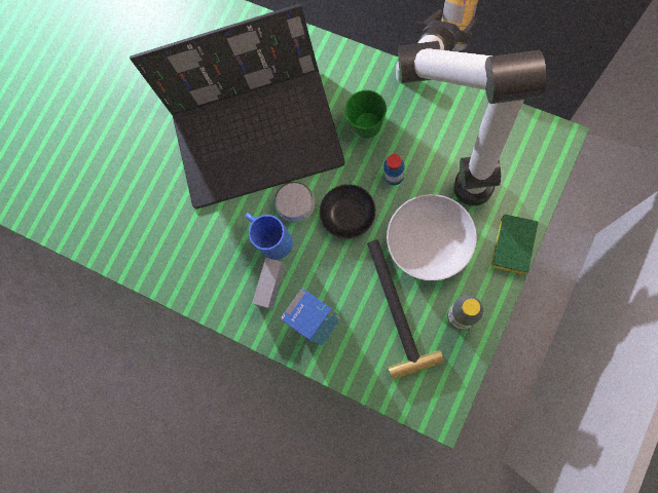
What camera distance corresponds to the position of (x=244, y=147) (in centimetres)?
134.6

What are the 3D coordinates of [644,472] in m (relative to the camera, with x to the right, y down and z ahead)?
(0.486, 0.349, 0.919)

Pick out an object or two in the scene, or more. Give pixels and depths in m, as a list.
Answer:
- mug [269, 235]: 1.306 m
- box [311, 317]: 1.068 m
- bottle [465, 312]: 1.060 m
- cup [366, 112]: 1.339 m

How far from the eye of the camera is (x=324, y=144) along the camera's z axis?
52.26 inches

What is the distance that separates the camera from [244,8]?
4.709 feet

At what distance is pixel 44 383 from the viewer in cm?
197.3

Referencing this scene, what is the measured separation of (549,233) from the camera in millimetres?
1890

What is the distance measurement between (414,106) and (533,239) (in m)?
0.394

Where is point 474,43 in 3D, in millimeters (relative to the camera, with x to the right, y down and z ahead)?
(424, -591, 1736)

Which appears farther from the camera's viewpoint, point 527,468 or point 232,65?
point 527,468

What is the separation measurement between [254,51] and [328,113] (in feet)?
0.690

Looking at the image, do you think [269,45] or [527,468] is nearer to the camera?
[269,45]

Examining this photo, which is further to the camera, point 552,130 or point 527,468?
point 527,468

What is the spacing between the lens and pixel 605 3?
1.356 metres

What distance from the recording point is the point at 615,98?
195.7cm

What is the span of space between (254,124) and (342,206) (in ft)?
0.923

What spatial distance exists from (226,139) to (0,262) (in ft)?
3.951

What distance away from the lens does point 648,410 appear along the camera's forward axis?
37.66 inches
